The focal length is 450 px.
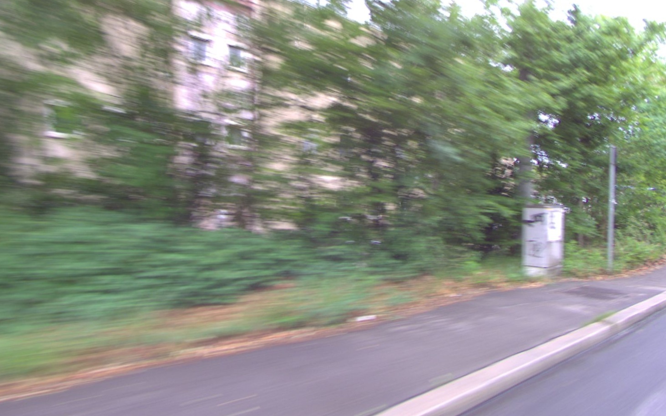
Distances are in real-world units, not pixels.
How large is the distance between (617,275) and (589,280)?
1497mm

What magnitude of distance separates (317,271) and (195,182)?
2.50 m

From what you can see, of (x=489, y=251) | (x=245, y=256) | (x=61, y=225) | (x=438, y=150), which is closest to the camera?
(x=61, y=225)

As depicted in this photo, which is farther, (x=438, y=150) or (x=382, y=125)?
(x=382, y=125)

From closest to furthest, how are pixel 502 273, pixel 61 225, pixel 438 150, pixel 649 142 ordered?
1. pixel 61 225
2. pixel 438 150
3. pixel 502 273
4. pixel 649 142

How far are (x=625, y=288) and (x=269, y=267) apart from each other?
6744 mm

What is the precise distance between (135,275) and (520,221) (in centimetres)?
884

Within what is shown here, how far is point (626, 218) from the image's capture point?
16849 millimetres

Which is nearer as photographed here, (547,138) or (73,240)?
(73,240)

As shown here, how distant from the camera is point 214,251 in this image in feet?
19.1

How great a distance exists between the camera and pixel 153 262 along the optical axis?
5.15m

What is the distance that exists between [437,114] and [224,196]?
415 cm

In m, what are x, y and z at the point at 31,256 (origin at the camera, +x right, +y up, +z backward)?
(-3.20, -0.50, -4.67)

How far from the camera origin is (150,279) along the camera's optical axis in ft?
16.3

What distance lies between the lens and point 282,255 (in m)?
6.27

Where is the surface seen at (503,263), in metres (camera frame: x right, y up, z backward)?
(3.80, -1.20, -10.25)

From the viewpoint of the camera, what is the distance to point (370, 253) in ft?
24.7

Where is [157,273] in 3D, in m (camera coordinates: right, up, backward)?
(-1.97, -0.70, -4.96)

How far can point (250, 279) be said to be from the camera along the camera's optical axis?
6.71 metres

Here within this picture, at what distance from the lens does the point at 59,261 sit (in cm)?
463

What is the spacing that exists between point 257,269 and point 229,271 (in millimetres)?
442

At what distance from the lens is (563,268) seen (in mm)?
9801

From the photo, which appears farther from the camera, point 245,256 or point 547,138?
point 547,138
